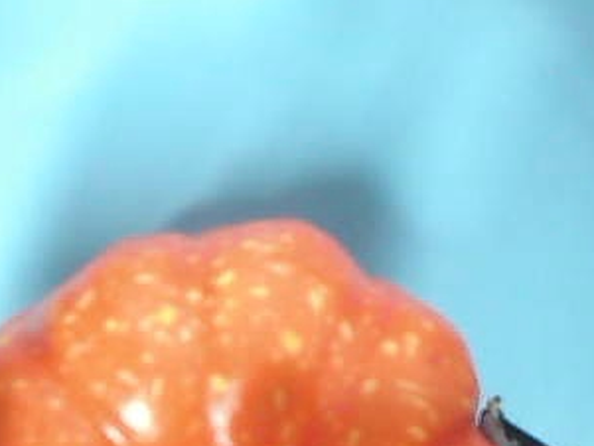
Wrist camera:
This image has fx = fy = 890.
Which is nearer in depth, the surface at (x=239, y=16) or the surface at (x=79, y=318)? Tell me briefly.
The surface at (x=79, y=318) is nearer the lens.
How far does the surface at (x=249, y=117) lie from the point of view of this shot in millimeters? Tell me briefly.
It's about 156 millimetres away.
Looking at this photo, what's the depth of the surface at (x=579, y=332) in millimeters? Tell me briefly.
Close to 162 millimetres.
Does the surface at (x=178, y=6) lie farther from the camera than the surface at (x=139, y=360)? Reply YES or NO.
YES.
Let me know the depth of the surface at (x=275, y=48). (Unit: millimeters) Tell me briefly.
Maybe 156 millimetres.
Not the pixel distance, the real one: how far is the surface at (x=579, y=332) from the surface at (x=79, y=318) in millimeters? Tell me briefly.
96 millimetres
